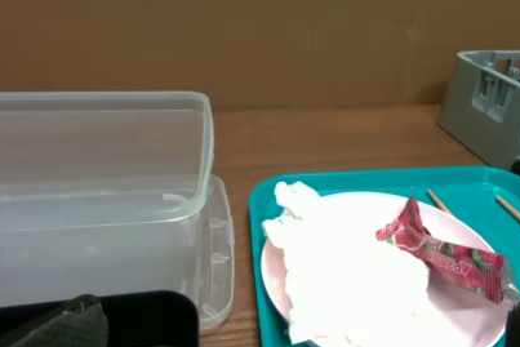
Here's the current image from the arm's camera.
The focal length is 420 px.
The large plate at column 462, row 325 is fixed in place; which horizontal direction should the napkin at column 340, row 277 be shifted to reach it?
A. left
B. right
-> B
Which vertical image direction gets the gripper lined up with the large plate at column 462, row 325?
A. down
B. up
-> A
